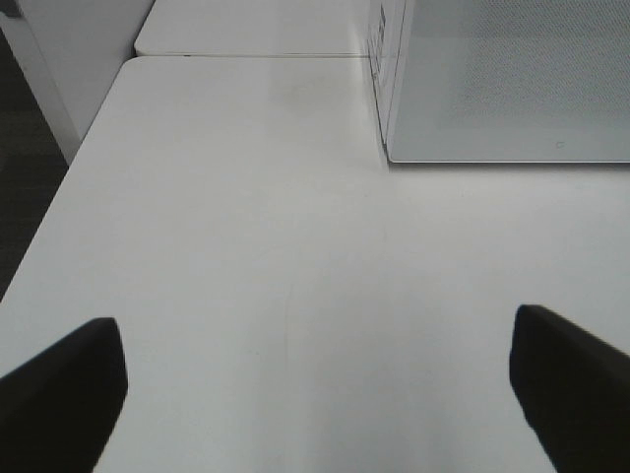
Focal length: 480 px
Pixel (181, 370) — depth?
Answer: 38 centimetres
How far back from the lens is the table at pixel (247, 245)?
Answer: 47 centimetres
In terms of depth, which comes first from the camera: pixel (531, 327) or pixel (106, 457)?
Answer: pixel (531, 327)
